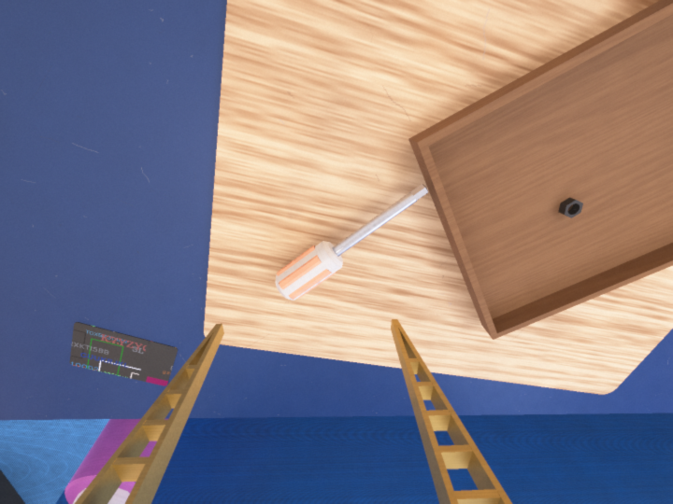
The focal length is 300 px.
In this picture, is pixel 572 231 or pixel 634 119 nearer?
pixel 634 119

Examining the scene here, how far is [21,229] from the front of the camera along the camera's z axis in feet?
0.72

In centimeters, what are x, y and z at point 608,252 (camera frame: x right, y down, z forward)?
(23.1, 0.0, 25.5)

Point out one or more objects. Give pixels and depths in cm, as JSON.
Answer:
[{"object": "screwdriver", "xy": [330, 257], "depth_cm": 21.5}, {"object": "tray", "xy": [552, 160], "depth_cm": 21.6}, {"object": "nut", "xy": [573, 210], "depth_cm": 23.2}, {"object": "card", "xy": [121, 354], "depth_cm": 27.5}]

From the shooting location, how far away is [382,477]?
0.55m

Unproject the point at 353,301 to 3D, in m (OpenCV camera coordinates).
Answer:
(0.015, 0.043, 0.264)

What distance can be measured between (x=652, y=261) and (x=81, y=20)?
43.6 cm

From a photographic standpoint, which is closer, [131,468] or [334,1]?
[131,468]

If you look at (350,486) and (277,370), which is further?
(350,486)

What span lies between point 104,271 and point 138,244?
40 mm

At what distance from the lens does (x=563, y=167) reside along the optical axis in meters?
0.22

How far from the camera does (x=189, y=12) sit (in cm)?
16.9

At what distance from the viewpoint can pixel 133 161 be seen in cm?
20.2

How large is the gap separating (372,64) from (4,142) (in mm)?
240

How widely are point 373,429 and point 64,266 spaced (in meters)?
0.60

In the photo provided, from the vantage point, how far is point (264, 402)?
0.32 metres

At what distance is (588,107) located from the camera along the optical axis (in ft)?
0.66

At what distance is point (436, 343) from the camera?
0.29 meters
